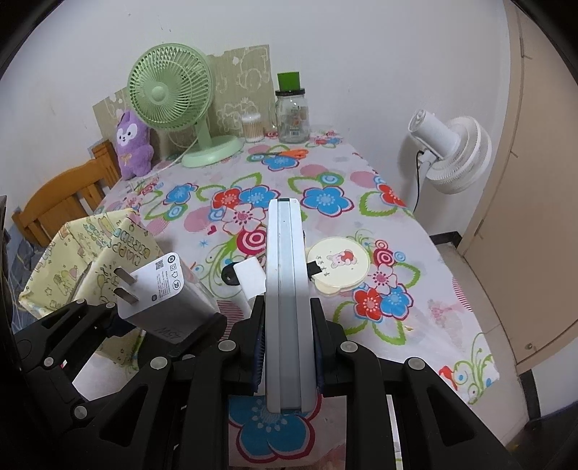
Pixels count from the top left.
<question>Pixel (x=405, y=132) — depth? [inches] Format: JSON</question>
<answer>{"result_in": 25.3}</answer>
<question>The slim white remote control at pixel (x=285, y=289) — depth? [inches] Format: JSON</question>
<answer>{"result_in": 4.0}</answer>
<question>Pixel (x=126, y=196) — depth? [inches] Format: JSON</question>
<answer>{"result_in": 18.0}</answer>
<question>Pixel (x=390, y=227) — depth? [inches] Format: JSON</question>
<answer>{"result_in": 11.2}</answer>
<question>Pixel (x=261, y=439) — depth? [inches] Format: JSON</question>
<answer>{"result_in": 5.2}</answer>
<question>Pixel (x=103, y=302) — depth? [inches] Format: JSON</question>
<answer>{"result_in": 6.0}</answer>
